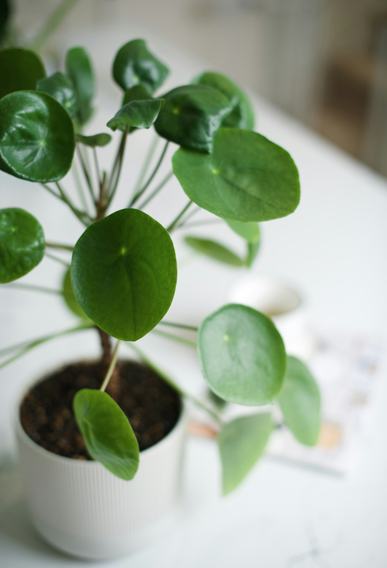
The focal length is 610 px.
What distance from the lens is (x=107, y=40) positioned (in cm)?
219

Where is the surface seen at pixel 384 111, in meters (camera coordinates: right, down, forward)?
(1.02, -0.92, 3.25)

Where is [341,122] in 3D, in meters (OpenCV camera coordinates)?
(0.87, -0.95, 3.58)

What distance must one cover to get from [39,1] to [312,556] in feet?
9.16

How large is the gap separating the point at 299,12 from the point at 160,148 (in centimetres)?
248

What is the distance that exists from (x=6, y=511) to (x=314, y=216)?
34.2 inches

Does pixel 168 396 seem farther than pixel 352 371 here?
No

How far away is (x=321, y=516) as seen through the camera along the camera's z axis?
0.67 meters

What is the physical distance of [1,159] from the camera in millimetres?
415

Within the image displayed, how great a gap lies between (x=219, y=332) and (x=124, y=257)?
0.12 meters

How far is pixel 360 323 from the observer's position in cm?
99

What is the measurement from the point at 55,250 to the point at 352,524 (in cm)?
71

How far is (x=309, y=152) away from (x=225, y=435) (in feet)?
3.48

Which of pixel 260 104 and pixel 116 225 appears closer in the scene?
pixel 116 225

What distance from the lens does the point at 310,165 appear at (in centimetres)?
145

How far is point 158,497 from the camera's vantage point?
1.92ft

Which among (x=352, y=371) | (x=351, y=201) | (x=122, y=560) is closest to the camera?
(x=122, y=560)

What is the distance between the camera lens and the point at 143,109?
41 cm

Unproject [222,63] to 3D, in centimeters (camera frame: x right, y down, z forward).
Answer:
(18, -134, 370)

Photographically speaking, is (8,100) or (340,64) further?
(340,64)

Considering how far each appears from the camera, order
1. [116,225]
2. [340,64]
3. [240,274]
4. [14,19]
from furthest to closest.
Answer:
1. [340,64]
2. [14,19]
3. [240,274]
4. [116,225]

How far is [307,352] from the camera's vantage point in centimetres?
91

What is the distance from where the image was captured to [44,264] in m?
1.10
